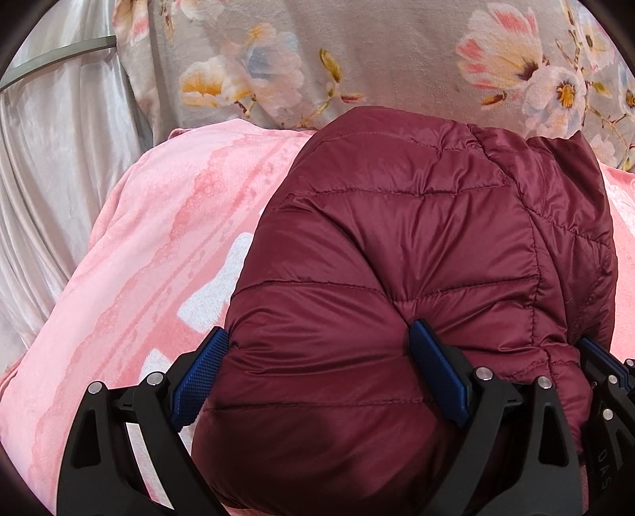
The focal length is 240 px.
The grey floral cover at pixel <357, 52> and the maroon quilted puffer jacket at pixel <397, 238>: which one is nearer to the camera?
The closer one is the maroon quilted puffer jacket.
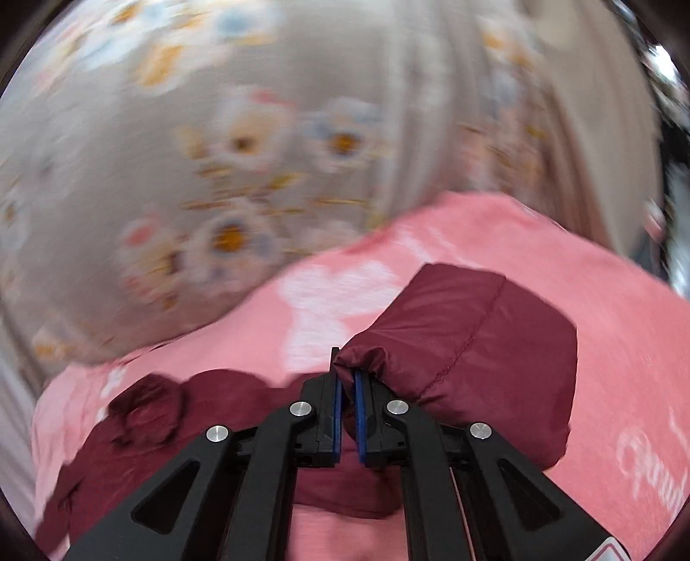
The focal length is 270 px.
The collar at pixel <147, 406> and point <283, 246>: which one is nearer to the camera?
The closer one is the collar at pixel <147, 406>.
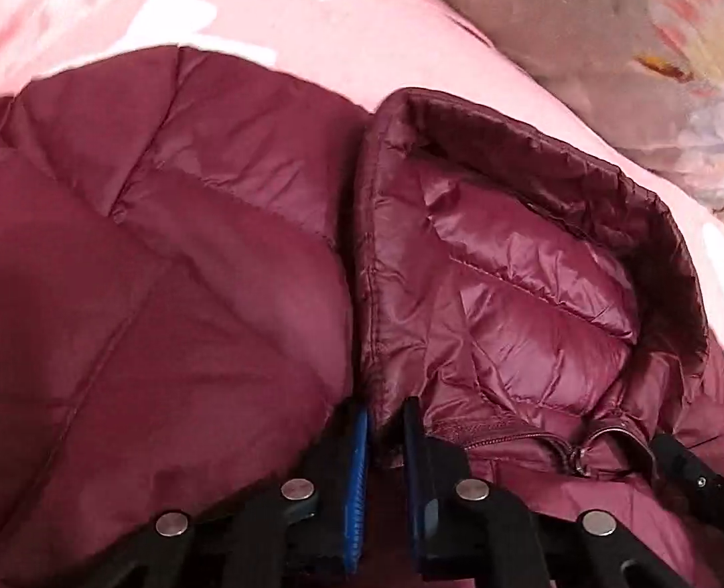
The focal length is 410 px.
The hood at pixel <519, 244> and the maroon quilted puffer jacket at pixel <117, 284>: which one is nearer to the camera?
The closer one is the maroon quilted puffer jacket.
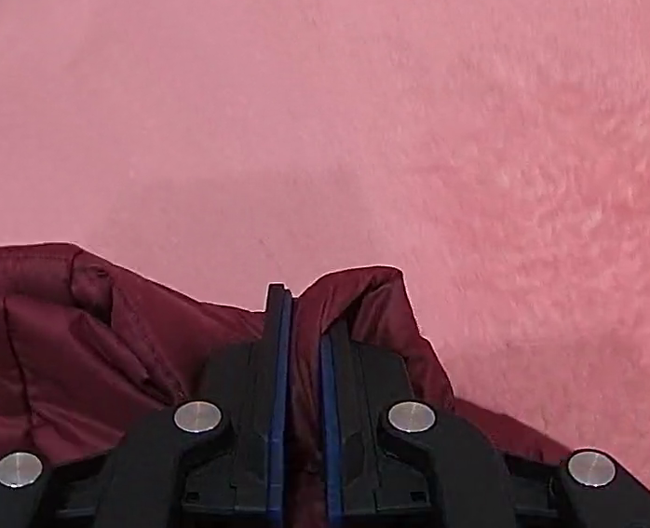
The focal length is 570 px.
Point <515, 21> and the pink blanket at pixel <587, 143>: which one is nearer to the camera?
The closer one is the pink blanket at pixel <587, 143>.
